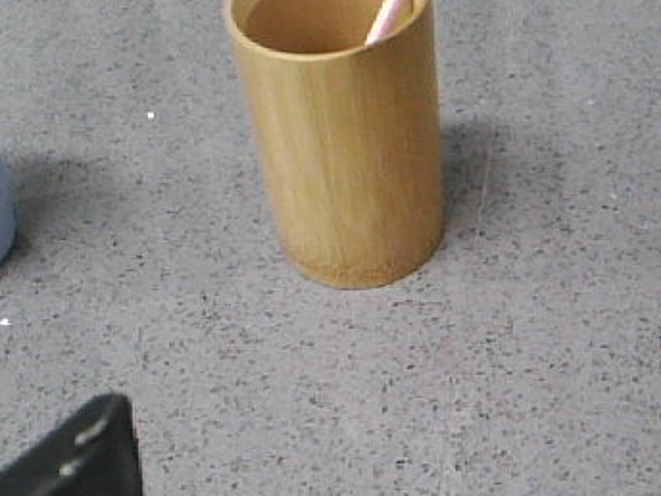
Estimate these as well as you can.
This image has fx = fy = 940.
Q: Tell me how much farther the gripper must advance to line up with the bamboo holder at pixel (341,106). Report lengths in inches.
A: 9.3in
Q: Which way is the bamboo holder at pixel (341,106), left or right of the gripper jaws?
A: left
